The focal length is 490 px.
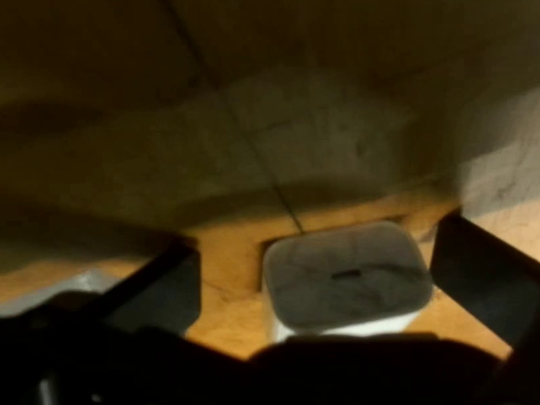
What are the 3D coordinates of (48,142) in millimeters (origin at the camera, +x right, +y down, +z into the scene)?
(-37, -10, 79)

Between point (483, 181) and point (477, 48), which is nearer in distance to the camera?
point (477, 48)

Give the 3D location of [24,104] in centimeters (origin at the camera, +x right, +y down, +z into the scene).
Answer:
(-3.7, -1.5, 7.0)

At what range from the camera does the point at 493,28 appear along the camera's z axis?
0.261 ft

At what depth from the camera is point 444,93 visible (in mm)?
92

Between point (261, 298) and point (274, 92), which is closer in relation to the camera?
point (274, 92)

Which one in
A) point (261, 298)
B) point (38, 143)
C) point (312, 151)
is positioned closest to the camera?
point (38, 143)

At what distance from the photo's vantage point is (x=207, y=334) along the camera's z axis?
200mm

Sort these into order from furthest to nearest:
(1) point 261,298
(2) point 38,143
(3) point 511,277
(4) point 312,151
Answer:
(1) point 261,298 > (3) point 511,277 > (4) point 312,151 > (2) point 38,143

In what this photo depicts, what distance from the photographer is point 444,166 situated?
117 mm

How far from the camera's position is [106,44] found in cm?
6.4

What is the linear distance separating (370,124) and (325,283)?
49mm

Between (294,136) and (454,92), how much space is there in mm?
30

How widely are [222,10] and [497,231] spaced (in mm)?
130

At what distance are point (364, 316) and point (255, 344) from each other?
11.8cm

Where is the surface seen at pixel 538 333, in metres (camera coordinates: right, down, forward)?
(0.046, 0.023, 0.090)

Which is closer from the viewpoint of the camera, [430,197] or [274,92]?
[274,92]

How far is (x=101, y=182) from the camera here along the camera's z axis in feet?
0.303

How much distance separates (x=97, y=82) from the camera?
0.229ft

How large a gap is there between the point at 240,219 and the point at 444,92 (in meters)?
0.053

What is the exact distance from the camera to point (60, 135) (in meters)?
0.078

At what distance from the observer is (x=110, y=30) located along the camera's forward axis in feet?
0.206

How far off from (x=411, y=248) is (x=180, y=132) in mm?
76
